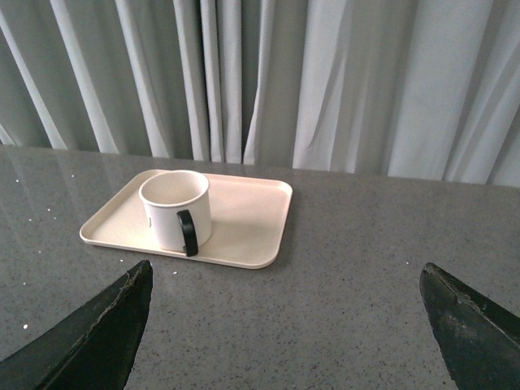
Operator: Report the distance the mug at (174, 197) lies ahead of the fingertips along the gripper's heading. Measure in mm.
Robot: 352 millimeters
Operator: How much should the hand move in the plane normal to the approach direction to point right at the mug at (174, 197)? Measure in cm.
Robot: 14.0 centimeters to the left / 17.5 centimeters down
